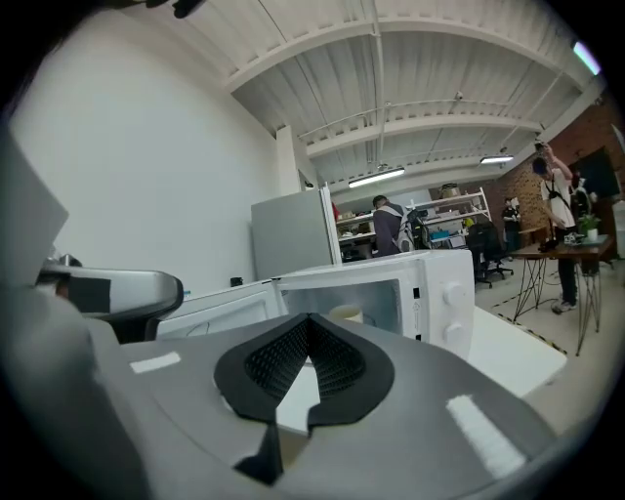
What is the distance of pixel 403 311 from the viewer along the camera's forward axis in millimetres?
235

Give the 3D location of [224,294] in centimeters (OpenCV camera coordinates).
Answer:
(-14.4, 8.2, 21.1)

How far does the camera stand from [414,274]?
23.2cm

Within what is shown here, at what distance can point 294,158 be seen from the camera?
1.53 meters

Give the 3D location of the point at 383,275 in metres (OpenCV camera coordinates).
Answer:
(0.130, 0.059, 0.254)

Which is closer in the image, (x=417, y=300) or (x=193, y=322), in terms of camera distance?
(x=193, y=322)

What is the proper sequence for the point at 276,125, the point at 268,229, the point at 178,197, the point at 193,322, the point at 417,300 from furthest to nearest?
the point at 276,125 > the point at 268,229 > the point at 178,197 > the point at 417,300 > the point at 193,322

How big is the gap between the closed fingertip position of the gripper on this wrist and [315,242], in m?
0.70

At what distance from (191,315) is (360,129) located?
2.55m

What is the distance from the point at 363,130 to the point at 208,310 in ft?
8.24

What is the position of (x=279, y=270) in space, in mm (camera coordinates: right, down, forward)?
(-191, 158, 831)

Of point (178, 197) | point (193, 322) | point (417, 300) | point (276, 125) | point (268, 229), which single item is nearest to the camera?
point (193, 322)

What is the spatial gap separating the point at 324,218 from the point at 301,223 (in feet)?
0.44

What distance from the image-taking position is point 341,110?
4.817ft

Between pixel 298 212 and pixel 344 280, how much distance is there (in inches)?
24.70

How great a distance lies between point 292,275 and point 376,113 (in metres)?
2.34

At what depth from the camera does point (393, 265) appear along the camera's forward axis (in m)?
0.25

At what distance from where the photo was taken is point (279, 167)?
5.183 ft

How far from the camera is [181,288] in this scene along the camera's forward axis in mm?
80

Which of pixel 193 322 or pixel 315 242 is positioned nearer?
pixel 193 322

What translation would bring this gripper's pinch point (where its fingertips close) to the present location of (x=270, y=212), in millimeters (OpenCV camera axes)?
(-248, -244, 763)

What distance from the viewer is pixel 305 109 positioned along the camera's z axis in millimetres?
1421

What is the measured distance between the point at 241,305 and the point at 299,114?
2119 mm

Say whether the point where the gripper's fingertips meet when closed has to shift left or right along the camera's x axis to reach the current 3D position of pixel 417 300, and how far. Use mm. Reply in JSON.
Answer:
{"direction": "right", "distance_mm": 198}

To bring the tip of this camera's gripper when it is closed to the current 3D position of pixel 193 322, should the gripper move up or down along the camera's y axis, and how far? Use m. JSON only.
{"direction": "down", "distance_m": 0.057}

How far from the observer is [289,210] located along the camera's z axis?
33.38 inches
